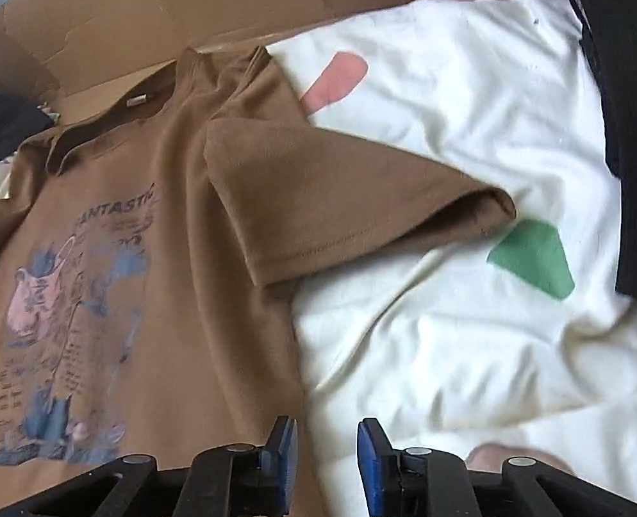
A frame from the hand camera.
Query: What's the depth to the spot at x=340, y=466? [cm]
Result: 24 centimetres.
Query: The spot at x=84, y=375 is less than 20 centimetres from camera, true? Yes or no?
Result: No.
Query: How far does the camera sit from the spot at x=527, y=365? [cm]
Result: 22 centimetres.
Query: Which sits in front relative to the camera, the spot at x=432, y=288 or the spot at x=70, y=196?
Result: The spot at x=432, y=288.
Query: What's the depth of the spot at x=622, y=393 in this frame? [cm]
Result: 19 centimetres.
Query: Are the camera and the spot at x=56, y=292 separated by more than 30 centimetres? Yes or no?
Result: Yes.
